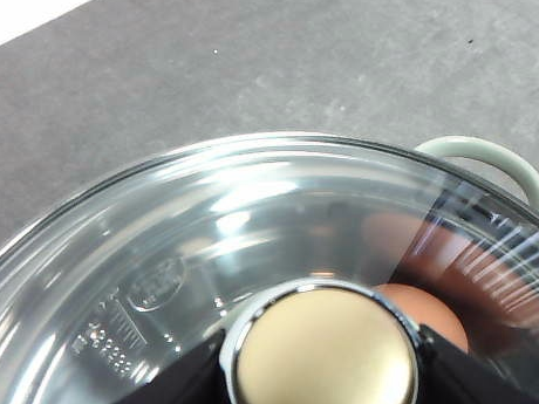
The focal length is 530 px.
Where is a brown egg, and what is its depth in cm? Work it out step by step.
Location: (411, 300)
Edge pixels: (385, 284), (466, 334)
Size in the image = sqrt((466 - 385)**2 + (334 - 284)**2) = 95 px
Real size ~ 4.1 cm
Distance = focal length * real size / size in the image = 530 * 4.1 / 95 = 22.9 cm
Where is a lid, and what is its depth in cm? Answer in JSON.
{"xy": [115, 286], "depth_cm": 20.2}
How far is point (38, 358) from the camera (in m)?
0.18
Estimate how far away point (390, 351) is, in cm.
11.0
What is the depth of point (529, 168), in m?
0.24
